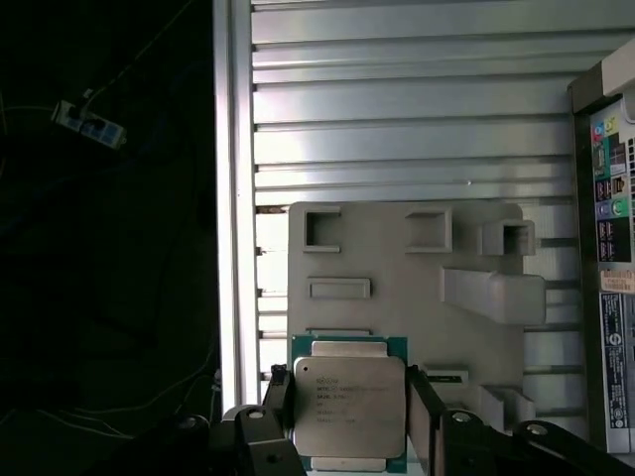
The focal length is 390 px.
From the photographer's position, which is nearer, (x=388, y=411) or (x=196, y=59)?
(x=388, y=411)

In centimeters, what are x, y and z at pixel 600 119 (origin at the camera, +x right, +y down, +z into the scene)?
(24.7, -10.9, 33.6)

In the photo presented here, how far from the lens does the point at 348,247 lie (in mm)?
367

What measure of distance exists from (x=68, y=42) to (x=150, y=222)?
64.0 cm

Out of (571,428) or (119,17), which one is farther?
(119,17)

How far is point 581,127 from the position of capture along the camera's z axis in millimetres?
349

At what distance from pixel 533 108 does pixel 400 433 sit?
34.8cm

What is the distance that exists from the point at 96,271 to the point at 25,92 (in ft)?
2.025

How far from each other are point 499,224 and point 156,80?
48.15 inches

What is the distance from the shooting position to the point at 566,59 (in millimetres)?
367

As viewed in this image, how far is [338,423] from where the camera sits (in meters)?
0.143

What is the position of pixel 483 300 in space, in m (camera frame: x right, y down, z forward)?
(0.109, 0.036, 0.254)

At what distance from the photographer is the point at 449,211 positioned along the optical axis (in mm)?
325

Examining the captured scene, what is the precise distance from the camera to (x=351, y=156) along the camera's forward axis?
375 mm

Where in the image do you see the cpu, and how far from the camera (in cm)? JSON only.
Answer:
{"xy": [349, 402], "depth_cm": 14.3}

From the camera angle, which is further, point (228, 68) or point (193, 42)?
point (193, 42)

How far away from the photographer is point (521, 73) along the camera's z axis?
1.211ft

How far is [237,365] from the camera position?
0.373 m

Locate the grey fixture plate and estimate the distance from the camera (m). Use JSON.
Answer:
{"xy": [397, 258], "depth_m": 0.364}
